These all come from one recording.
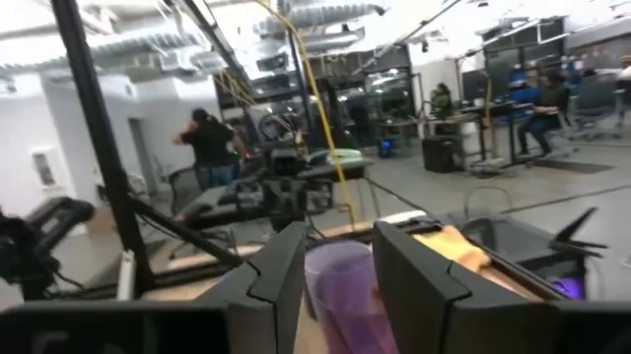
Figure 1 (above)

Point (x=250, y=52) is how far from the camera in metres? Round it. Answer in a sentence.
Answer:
The z-distance from the camera to point (x=250, y=52) is 5.2 m.
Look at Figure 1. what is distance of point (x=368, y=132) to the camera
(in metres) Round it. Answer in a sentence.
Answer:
Along the camera's viewing axis, point (x=368, y=132) is 6.3 m out.
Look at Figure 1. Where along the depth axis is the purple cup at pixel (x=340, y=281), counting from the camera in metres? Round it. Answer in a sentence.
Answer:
The purple cup at pixel (x=340, y=281) lies at roughly 0.3 m from the camera.
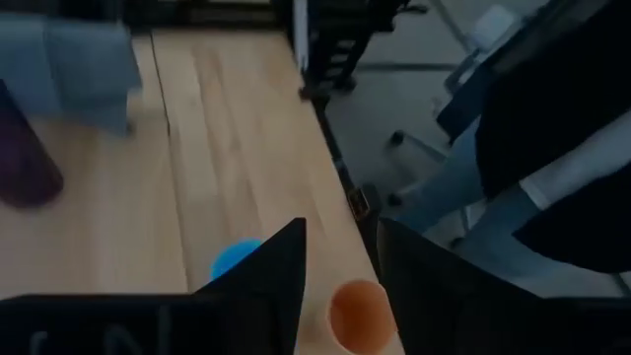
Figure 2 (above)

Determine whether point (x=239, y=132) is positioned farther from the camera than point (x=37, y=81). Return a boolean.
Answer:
True
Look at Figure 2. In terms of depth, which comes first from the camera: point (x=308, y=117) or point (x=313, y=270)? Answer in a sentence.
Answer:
Of point (x=308, y=117) and point (x=313, y=270), the lower depth value goes to point (x=313, y=270).
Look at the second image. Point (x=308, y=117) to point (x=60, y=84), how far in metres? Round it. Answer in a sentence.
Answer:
A string stretched from point (x=308, y=117) to point (x=60, y=84) would measure 0.4 m.
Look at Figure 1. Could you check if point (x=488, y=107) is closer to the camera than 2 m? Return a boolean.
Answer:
False
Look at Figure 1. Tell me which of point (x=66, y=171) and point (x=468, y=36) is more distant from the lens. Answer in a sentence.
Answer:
Checking point (x=66, y=171) against point (x=468, y=36), the farther from the camera turns out to be point (x=468, y=36).
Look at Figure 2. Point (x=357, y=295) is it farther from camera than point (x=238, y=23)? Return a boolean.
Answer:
False
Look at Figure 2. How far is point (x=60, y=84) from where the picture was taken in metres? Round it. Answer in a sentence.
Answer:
Point (x=60, y=84) appears at a camera distance of 0.3 m.
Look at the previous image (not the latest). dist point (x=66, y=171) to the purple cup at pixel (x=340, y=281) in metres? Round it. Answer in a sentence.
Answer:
The estimated distance from the purple cup at pixel (x=340, y=281) to point (x=66, y=171) is 5.2 m.
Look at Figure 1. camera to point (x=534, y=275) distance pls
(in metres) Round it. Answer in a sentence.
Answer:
Point (x=534, y=275) sits 0.5 m from the camera.
